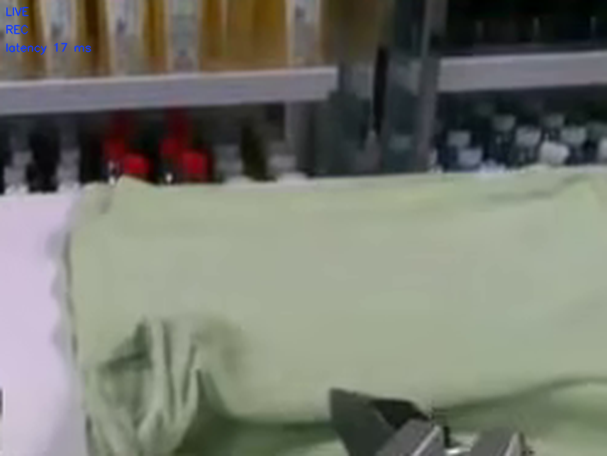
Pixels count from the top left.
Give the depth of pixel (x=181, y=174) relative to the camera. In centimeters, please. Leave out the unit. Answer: 102.9
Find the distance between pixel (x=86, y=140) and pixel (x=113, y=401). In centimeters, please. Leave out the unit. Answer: 93.2
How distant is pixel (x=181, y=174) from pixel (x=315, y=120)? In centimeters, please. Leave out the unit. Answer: 26.3
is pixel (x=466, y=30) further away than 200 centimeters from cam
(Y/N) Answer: N.
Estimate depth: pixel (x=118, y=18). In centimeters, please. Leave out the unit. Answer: 93.7
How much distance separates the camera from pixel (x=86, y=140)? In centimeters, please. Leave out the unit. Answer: 116.2
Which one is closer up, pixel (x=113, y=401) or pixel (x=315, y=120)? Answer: pixel (x=113, y=401)
